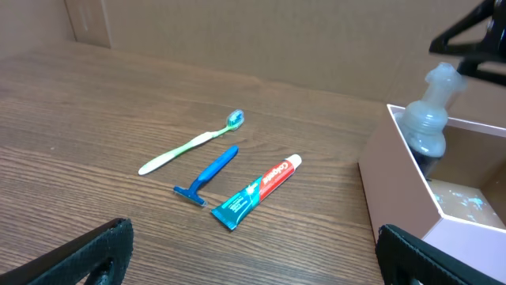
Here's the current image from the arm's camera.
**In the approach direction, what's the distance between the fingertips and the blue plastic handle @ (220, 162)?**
Around 21.8 centimeters.

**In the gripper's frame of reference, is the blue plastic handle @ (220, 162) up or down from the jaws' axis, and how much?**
Down 9.7 centimeters.

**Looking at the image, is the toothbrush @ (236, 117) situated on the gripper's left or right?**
Left.

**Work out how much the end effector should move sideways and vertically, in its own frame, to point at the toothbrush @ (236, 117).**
Left 2.9 centimeters, down 7.4 centimeters.

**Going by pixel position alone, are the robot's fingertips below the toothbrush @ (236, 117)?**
Yes.

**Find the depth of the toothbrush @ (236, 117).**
Around 41.7 centimeters.

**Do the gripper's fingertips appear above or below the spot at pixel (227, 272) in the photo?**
Above.

